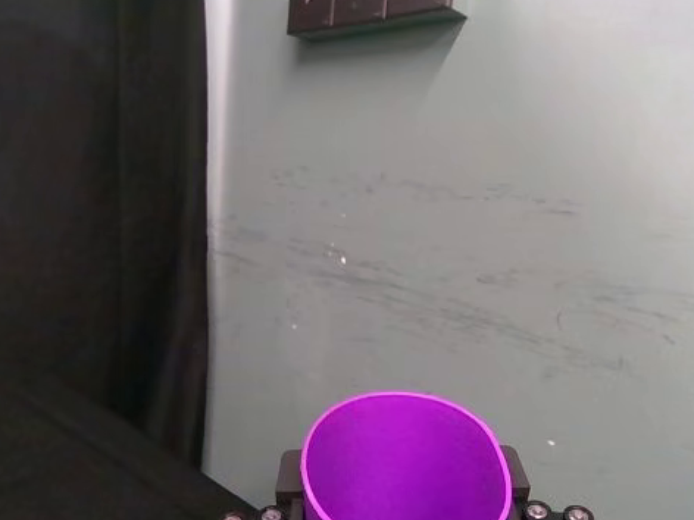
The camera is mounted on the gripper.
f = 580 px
What is the range offset of the spot at [249, 171] behind the purple cup @ [402, 498] (m)?
0.773 m

The spot at [234, 322] is it farther from camera than the spot at [678, 94]? Write 1 for yes and 0 for no.
1

What's the depth of the spot at [368, 140] in this frame (m)?
0.765 m

How far from the camera would you say the spot at [194, 369] is (m)?
0.985 m

Is distance camera to the spot at [203, 385] smaller than 0.4 m? Write 1 for yes and 0 for no.
0

How much is the distance from the spot at [234, 322] to the spot at [203, 385] (m)?
0.126 m

